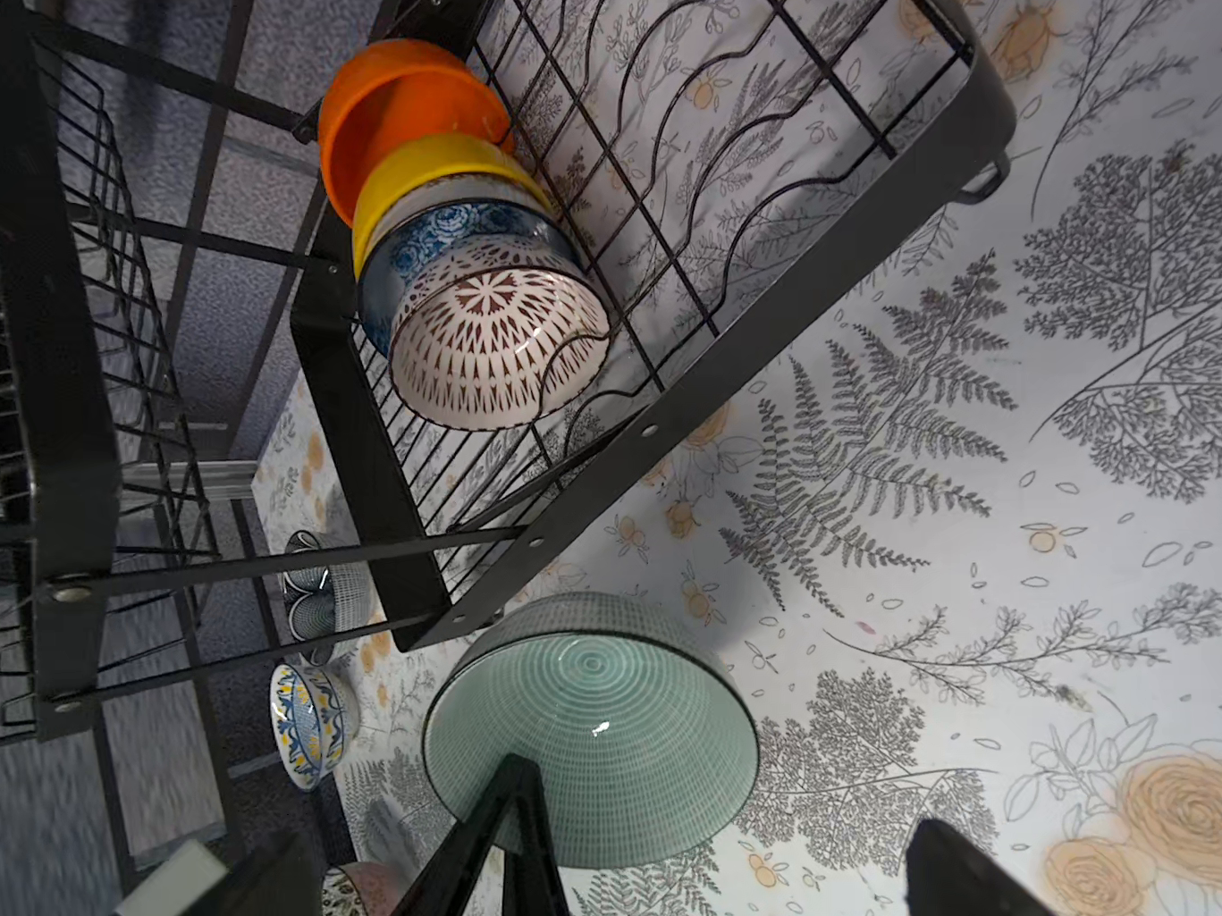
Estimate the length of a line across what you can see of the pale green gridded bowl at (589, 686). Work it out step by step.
True size ~ 11.5 cm
Opposite edges: (456, 665), (746, 800)
Apparent size = sqrt((746 - 456)**2 + (800 - 665)**2) = 320 px
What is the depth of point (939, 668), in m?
0.247
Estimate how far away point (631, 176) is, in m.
0.322
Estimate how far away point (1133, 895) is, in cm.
21.1
